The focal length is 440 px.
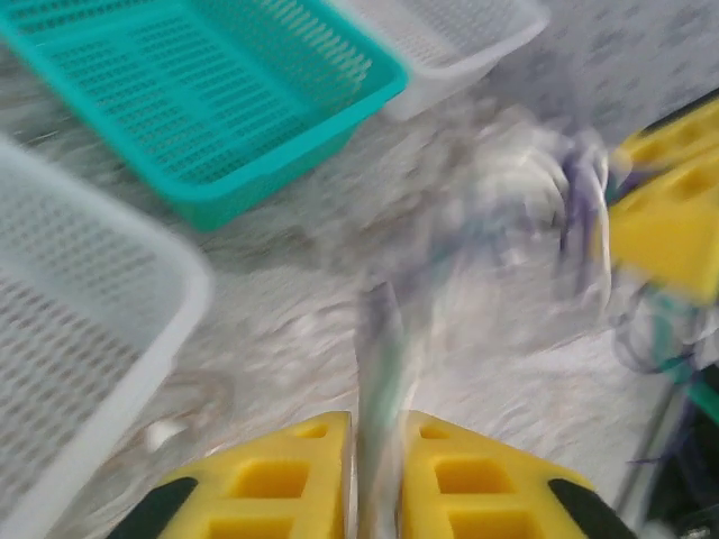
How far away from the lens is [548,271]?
0.475m

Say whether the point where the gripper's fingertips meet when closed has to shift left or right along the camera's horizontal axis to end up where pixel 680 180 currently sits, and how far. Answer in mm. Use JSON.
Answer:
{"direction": "right", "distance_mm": 91}

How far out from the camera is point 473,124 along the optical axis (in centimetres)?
56.8

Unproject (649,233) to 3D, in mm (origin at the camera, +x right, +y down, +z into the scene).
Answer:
(83, -11, 127)

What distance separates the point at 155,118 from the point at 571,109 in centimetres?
55.1

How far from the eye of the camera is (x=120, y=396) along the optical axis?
21.8cm

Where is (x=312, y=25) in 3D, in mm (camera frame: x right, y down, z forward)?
(-53, -248, 444)

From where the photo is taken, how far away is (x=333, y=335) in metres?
0.375

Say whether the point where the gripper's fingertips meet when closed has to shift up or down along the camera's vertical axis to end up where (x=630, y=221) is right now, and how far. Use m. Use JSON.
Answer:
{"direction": "up", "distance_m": 0.049}

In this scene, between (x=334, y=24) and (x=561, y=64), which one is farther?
(x=561, y=64)

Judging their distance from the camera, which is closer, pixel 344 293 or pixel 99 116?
pixel 99 116

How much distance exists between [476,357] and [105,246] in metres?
0.308

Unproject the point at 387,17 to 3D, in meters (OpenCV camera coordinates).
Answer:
(0.032, -0.365, 0.631)

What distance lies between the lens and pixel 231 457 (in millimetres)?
70

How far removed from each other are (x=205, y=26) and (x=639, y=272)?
556mm

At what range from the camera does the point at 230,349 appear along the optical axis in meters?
0.347

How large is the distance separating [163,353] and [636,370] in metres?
0.435

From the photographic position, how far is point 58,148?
0.395 metres

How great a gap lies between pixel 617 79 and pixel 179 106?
0.545 metres

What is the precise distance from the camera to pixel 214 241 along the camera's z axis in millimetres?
389

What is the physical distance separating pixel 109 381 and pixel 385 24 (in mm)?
571

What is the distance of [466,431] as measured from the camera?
7.9 cm

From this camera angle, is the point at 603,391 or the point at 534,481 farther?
the point at 603,391

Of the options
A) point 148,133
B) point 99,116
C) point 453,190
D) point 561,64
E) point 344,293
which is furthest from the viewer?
point 561,64

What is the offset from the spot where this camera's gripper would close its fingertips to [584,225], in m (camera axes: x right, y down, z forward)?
(0.069, -0.049, 0.048)

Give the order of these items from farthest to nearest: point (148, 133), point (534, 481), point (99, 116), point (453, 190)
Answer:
point (453, 190), point (148, 133), point (99, 116), point (534, 481)

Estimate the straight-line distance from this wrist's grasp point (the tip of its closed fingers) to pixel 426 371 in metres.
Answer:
0.297
